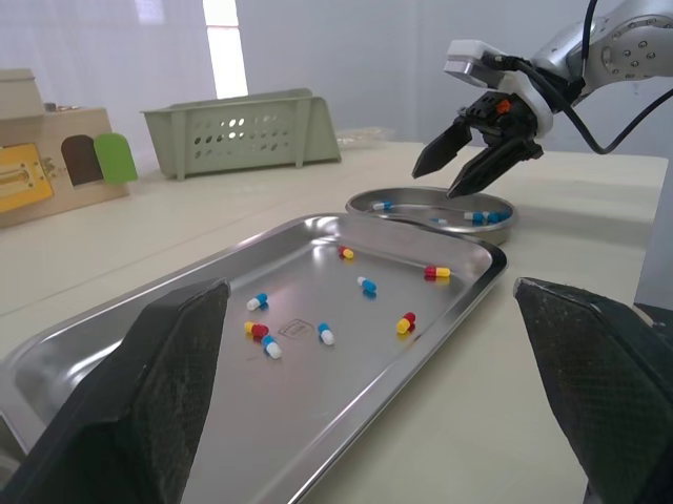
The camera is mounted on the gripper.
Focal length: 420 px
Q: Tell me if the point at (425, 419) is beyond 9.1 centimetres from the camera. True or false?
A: true
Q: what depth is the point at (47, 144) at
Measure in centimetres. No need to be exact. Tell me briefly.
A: Close to 57 centimetres.
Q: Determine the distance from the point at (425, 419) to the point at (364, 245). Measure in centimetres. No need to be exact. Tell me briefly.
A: About 21 centimetres, straight-line.
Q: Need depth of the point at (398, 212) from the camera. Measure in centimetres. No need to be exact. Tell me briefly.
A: Estimated at 48 centimetres.
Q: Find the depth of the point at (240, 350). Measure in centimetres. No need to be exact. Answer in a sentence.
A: The point at (240, 350) sits about 27 centimetres away.
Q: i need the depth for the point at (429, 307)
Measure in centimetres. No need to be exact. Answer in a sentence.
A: It's about 30 centimetres away.
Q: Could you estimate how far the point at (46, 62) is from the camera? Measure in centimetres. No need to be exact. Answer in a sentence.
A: I'd say 80 centimetres.
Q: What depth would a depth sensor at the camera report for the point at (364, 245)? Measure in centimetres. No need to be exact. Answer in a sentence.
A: It's 39 centimetres away.
